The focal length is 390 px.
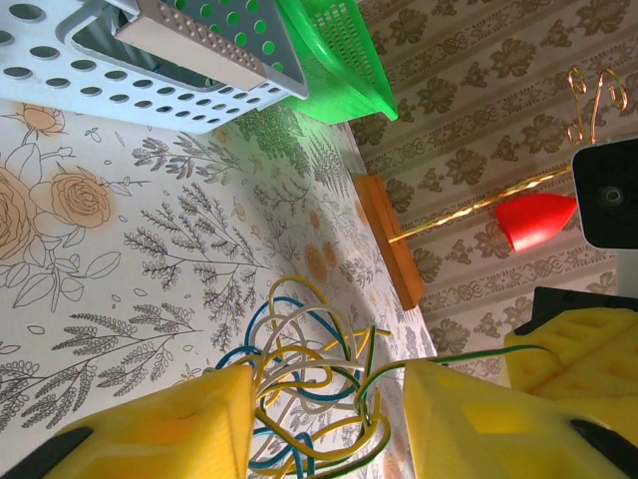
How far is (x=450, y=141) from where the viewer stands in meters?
0.702

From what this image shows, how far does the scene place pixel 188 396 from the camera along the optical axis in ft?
0.243

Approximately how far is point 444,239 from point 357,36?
1.228 feet

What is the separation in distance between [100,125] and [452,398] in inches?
8.00

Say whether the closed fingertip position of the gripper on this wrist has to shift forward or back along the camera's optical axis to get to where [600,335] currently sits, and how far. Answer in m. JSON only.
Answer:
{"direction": "forward", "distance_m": 0.021}

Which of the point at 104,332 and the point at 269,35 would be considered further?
the point at 269,35

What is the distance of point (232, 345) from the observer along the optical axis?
8.80 inches

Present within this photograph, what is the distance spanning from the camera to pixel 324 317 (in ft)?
1.129

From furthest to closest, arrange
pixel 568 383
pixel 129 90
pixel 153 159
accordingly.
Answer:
pixel 153 159 → pixel 129 90 → pixel 568 383

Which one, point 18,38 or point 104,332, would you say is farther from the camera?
point 104,332

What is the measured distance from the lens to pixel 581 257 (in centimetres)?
63.8

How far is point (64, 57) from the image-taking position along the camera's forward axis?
138mm

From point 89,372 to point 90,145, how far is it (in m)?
0.106

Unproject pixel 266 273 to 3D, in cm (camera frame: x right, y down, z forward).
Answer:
(-4.1, 2.5, 28.4)

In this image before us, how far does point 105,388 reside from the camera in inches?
5.91

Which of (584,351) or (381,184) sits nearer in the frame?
(584,351)

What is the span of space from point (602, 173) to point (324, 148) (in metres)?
0.401

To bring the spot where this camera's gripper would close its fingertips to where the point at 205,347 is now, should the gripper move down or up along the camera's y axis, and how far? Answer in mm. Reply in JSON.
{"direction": "down", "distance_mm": 22}

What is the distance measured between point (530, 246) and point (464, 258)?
0.368ft

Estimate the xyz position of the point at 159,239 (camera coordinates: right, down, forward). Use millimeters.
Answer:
(-85, -1, 202)

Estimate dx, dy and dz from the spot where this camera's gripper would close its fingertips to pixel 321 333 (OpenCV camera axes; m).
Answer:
(-0.003, 0.044, 0.231)

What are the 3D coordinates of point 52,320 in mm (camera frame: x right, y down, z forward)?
(-100, 30, 142)

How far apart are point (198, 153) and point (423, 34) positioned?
1.994 ft

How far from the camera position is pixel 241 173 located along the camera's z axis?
0.302 metres

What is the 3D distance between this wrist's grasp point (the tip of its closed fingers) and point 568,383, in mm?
60

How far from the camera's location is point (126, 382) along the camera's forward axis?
0.520 ft

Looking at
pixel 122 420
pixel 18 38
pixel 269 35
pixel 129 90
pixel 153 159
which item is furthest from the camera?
pixel 269 35
